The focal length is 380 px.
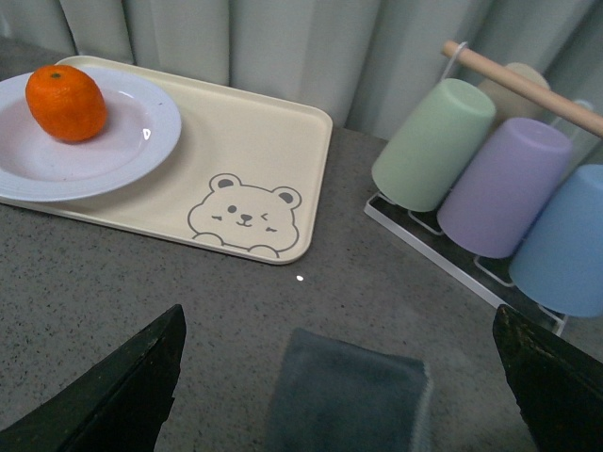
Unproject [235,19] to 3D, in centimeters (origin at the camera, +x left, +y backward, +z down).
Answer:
(8.5, -47.1, -26.8)

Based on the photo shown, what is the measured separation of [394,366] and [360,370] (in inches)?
1.07

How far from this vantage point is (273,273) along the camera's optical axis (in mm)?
359

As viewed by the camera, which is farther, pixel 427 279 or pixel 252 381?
pixel 427 279

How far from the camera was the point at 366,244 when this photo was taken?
400 millimetres

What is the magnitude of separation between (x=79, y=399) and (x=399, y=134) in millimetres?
328

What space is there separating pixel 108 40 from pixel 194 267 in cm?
37.7

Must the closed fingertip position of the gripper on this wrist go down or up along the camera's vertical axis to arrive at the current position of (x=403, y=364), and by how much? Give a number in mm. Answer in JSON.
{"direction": "down", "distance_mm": 84}

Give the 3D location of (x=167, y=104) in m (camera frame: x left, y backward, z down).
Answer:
(0.160, -0.444, -0.150)

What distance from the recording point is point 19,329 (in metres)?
0.288

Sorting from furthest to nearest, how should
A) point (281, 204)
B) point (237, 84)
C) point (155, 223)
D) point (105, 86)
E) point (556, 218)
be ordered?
point (237, 84)
point (105, 86)
point (281, 204)
point (155, 223)
point (556, 218)

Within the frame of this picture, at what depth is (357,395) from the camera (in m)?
0.286

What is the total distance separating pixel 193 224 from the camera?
377mm

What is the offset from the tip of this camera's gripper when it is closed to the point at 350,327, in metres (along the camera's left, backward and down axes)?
(-0.036, -0.236, 0.064)

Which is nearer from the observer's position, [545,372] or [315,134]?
[545,372]

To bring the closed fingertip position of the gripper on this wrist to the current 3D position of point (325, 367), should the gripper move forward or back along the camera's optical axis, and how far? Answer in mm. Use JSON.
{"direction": "forward", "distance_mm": 195}

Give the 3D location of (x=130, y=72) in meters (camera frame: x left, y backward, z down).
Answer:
(0.245, -0.532, -0.227)

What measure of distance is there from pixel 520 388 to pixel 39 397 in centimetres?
30.1

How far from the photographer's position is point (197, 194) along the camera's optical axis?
15.92 inches

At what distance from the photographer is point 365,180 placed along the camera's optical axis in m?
0.464

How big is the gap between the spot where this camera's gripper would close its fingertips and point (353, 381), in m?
0.216

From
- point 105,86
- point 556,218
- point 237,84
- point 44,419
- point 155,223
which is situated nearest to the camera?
point 44,419

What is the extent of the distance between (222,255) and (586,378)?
31.9 centimetres

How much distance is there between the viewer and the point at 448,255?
1.306 feet

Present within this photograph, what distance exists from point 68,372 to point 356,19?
1.479 ft

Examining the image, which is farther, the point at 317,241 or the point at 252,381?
the point at 317,241

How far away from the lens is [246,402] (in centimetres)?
28.3
